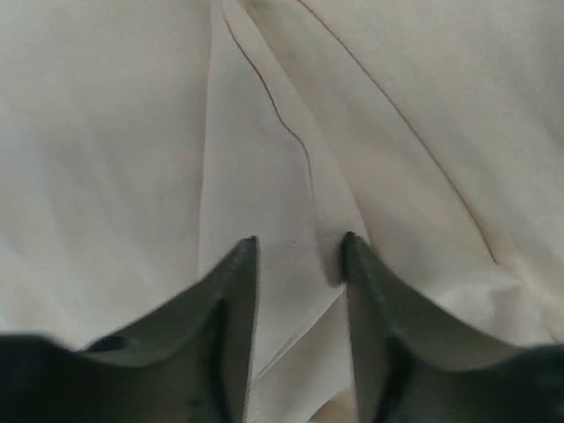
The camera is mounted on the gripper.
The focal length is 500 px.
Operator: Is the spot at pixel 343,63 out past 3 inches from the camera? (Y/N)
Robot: Y.
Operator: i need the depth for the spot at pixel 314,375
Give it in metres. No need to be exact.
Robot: 0.20 metres.
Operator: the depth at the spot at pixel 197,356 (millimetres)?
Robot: 69 millimetres.
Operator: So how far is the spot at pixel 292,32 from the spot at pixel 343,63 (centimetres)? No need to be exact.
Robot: 2 centimetres.
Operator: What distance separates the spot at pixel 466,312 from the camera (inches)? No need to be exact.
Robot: 7 inches.
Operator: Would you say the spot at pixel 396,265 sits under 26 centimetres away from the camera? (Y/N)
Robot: Y.
